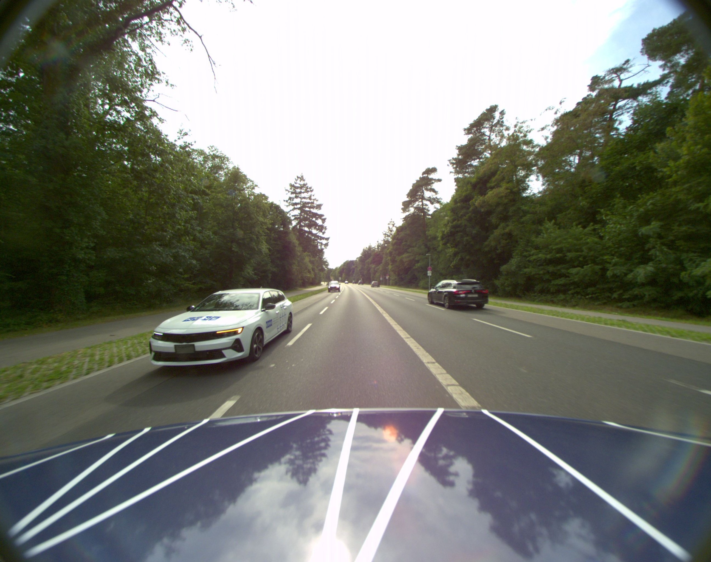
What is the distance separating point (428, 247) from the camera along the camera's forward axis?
49.0 meters

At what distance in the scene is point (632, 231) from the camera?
12172 mm

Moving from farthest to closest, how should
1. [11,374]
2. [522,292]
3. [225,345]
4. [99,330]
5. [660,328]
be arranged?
[522,292]
[99,330]
[660,328]
[11,374]
[225,345]

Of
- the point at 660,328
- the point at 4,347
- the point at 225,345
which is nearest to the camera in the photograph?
the point at 225,345

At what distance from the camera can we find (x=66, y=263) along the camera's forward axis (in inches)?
410

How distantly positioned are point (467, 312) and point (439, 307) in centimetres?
209

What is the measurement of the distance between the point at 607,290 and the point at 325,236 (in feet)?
183

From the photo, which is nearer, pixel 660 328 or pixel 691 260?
pixel 660 328

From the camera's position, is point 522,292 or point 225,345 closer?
point 225,345

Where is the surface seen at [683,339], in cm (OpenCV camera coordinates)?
(824, 140, 630)

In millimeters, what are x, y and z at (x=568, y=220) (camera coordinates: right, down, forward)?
(14062, -4208, 16592)

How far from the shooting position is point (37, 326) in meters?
9.53

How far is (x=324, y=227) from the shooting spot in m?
61.8

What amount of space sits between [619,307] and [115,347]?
2097cm

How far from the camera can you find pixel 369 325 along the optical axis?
926cm

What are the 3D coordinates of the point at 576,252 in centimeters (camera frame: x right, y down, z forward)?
(1340, -192, 1524)

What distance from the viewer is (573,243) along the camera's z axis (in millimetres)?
14788

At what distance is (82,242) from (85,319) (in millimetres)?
3358

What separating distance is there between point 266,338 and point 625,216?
1737 cm

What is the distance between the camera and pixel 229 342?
14.8 ft

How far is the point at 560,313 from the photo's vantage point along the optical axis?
1175cm

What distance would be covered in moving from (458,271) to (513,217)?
13.2 m

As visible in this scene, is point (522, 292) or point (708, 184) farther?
point (522, 292)
